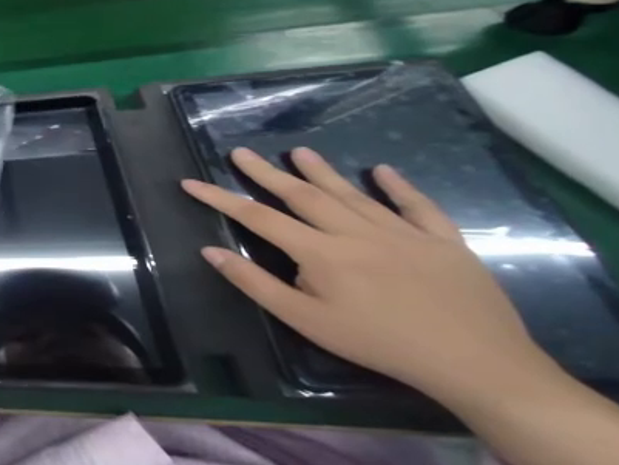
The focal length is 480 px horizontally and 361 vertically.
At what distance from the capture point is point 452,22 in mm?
556

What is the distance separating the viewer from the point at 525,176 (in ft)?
1.539

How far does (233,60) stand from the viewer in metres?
0.479

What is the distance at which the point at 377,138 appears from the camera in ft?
1.434

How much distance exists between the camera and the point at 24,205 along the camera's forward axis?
1.572 meters

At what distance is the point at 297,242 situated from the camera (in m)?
0.371

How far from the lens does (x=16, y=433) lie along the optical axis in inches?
14.88
